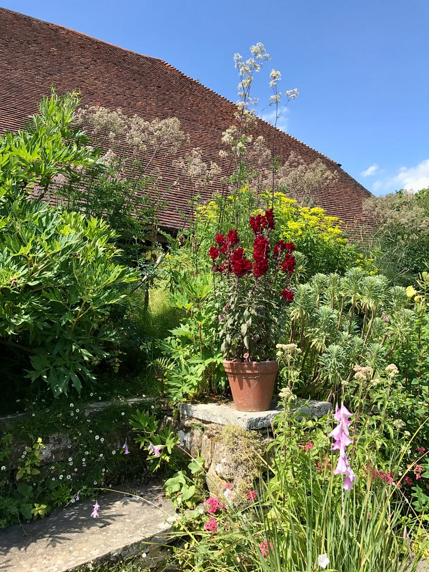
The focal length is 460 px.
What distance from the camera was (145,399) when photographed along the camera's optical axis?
11.7ft

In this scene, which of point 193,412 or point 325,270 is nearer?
point 193,412

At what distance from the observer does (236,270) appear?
9.99 ft

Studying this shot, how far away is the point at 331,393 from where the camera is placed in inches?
126

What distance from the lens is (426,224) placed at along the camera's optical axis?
479 inches

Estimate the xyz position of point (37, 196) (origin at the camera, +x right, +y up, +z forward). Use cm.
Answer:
(-163, 82, 427)

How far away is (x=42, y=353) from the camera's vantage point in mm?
3016

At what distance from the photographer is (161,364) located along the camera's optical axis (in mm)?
3758

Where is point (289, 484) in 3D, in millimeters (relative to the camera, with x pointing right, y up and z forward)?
(403, -1063, 2482)

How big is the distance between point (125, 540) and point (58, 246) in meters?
1.74

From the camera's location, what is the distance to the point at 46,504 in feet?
9.57

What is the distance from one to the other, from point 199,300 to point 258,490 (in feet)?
4.82

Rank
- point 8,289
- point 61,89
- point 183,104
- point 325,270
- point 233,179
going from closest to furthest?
point 8,289
point 233,179
point 325,270
point 61,89
point 183,104

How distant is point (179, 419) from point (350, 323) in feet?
5.15

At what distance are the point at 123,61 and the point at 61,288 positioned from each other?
14.7m

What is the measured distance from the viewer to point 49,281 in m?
2.88

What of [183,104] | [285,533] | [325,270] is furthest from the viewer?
[183,104]

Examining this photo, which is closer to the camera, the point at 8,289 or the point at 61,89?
the point at 8,289

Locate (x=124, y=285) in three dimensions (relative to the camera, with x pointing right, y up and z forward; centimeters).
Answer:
(-71, 1, 365)

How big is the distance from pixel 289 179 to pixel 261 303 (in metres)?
5.02

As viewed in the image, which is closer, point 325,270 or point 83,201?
point 83,201

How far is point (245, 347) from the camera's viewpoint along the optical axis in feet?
10.4

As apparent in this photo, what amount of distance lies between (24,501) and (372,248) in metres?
9.74
